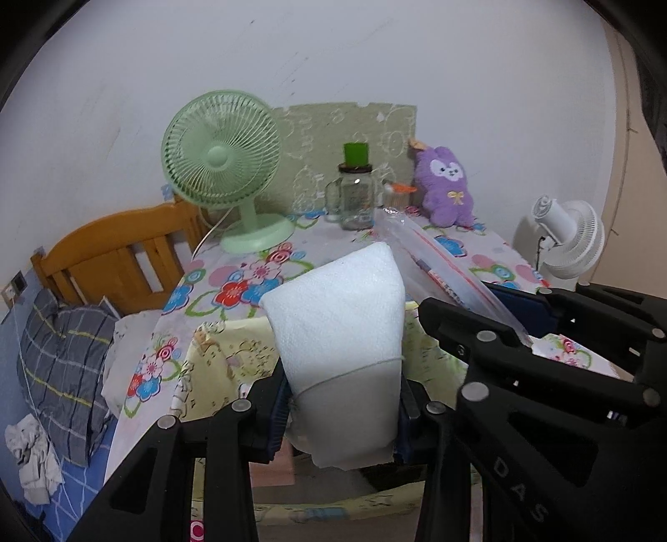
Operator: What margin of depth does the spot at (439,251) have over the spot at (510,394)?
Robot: 0.076 meters.
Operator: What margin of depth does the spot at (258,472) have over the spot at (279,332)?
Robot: 0.052 meters.
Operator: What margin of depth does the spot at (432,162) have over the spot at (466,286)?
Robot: 0.421 meters.
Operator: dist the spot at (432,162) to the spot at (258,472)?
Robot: 0.657 meters.
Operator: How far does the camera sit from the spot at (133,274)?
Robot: 0.646 meters.
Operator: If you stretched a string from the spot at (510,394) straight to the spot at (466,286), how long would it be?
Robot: 0.071 meters.
